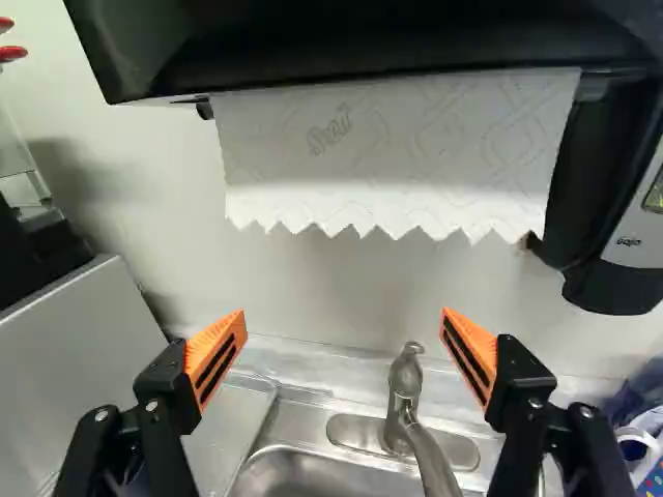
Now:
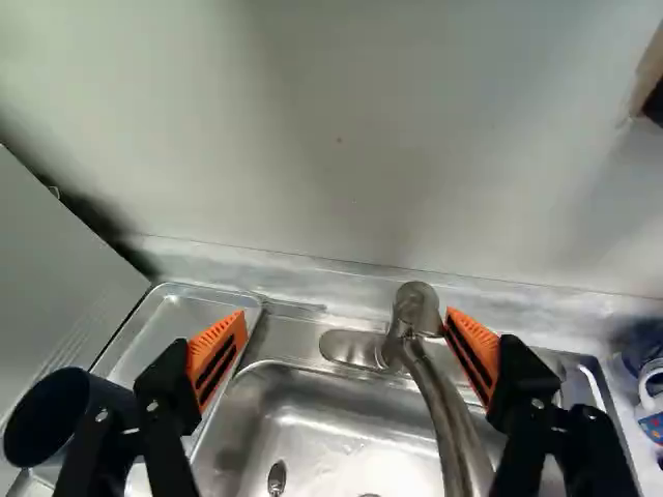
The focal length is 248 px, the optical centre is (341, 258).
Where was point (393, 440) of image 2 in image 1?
out of view
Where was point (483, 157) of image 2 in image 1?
[439, 273]
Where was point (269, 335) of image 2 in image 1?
[281, 420]
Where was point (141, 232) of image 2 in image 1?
[187, 321]
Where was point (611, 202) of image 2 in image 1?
[534, 301]
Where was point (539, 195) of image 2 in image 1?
[483, 296]
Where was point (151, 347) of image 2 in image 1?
hidden
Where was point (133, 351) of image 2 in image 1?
hidden
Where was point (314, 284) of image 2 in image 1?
[323, 369]
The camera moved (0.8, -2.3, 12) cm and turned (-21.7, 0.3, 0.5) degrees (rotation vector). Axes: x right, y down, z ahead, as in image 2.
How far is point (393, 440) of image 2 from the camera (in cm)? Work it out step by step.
In image 1: out of view, so can't triangulate
Estimated depth ≈ 49.5 cm
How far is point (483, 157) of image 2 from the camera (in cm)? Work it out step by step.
In image 1: (439, 273)
Lens distortion: small
Corrected for the turn = (439, 273) rotated by (21.7, -0.3, -0.5) degrees = (442, 175)
Parallax in x = 442 - 483 = -41 px
Pixels from centre = 442 - 341 = 101 px
Depth = (focal length × move right - pixels from centre × move ahead) / parallax = (248 × 0.8 - 101 × 12) / (-41) = (198.4 - 1212) / (-41) = -1013.6 / (-41) = 24.7 cm
